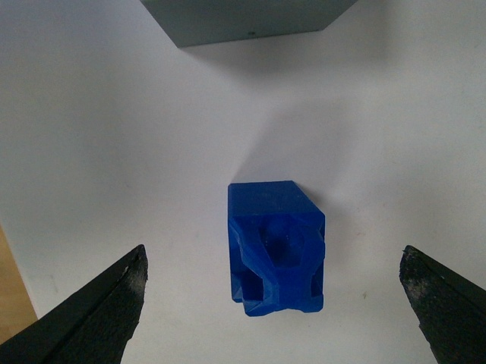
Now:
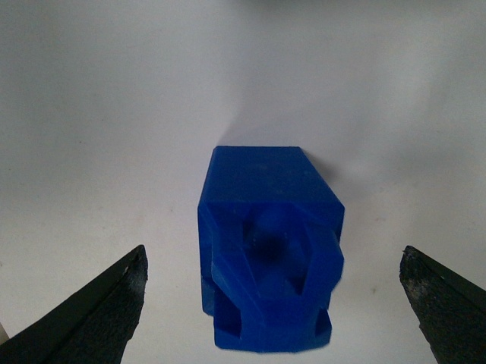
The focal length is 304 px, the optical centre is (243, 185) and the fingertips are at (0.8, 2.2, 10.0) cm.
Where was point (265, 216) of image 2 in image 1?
[272, 224]
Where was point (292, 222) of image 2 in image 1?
[289, 226]
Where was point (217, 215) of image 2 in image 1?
[241, 224]
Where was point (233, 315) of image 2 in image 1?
[256, 289]
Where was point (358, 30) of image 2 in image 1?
[327, 96]
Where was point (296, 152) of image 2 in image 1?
[290, 183]
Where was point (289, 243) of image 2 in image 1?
[290, 242]
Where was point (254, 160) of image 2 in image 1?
[259, 191]
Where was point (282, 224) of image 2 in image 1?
[284, 229]
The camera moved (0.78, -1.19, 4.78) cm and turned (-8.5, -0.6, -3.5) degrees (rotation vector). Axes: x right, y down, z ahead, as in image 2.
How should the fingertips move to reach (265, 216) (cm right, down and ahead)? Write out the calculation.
Same point in image 1: (272, 224)
Lens distortion: small
With the camera's turn undone = (272, 224) rotated by (8.5, 0.6, 3.5) degrees = (274, 181)
Disparity in y = 181 - 216 = -35 px
Pixels from centre = 181 - 185 = -4 px
Depth = (focal length × move down - pixels from centre × move ahead) / disparity = (304 × (-1.19) - (-4) × 4.78) / (-35) = (-361.76 - (-19.12)) / (-35) = -342.64 / (-35) = 9.8 cm
Right of the camera = (x - centre x) × depth / focal length = (265 - 243) × 9.8 / 304 = 0.7 cm
Down from the camera = (y - centre y) × depth / focal length = (216 - 185) × 9.8 / 304 = 1.0 cm
From the fingertips = (right, down, depth) - fingertips = (0.7, 1.0, 9.8) - (0.8, 2.2, 10.0) = (-0.1, -1.2, -0.2) cm
Between the fingers? maybe
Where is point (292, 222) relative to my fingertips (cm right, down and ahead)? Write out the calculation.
Same point in image 1: (289, 226)
Lens distortion: small
With the camera's turn undone = (289, 226) rotated by (8.5, 0.6, 3.5) degrees = (291, 184)
Disparity in y = 184 - 222 = -38 px
Pixels from centre = 184 - 185 = -1 px
Depth = (focal length × move down - pixels from centre × move ahead) / disparity = (304 × (-1.19) - (-1) × 4.78) / (-38) = (-361.76 - (-4.78)) / (-38) = -356.98 / (-38) = 9.4 cm
Right of the camera = (x - centre x) × depth / focal length = (292 - 243) × 9.4 / 304 = 1.5 cm
Down from the camera = (y - centre y) × depth / focal length = (222 - 185) × 9.4 / 304 = 1.1 cm
From the fingertips = (right, down, depth) - fingertips = (1.5, 1.1, 9.4) - (0.8, 2.2, 10.0) = (0.7, -1.1, -0.6) cm
Between the fingers? maybe
